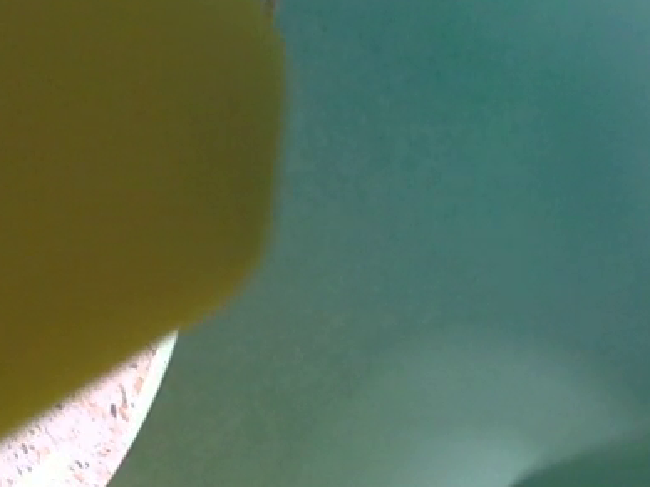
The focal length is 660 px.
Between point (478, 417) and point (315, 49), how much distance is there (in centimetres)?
5.2

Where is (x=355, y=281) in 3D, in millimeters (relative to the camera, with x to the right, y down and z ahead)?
(4, 5, 88)

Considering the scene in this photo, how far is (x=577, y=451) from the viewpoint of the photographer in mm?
80

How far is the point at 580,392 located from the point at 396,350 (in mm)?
23

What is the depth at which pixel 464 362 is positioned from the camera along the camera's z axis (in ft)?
0.277

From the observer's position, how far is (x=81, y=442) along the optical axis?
0.465ft

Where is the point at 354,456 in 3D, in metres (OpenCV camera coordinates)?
(0.004, 0.030, 0.090)

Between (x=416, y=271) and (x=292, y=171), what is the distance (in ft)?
0.071

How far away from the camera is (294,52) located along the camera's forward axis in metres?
0.086

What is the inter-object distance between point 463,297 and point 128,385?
75mm

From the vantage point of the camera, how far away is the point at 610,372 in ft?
0.250

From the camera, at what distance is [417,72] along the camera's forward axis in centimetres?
8.0

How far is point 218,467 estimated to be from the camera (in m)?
0.089

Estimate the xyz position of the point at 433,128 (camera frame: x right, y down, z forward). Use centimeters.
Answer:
(1.3, -1.4, 8.1)

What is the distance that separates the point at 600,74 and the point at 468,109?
0.58 inches

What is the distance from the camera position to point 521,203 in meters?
0.077

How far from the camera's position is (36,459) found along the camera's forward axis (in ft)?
0.505
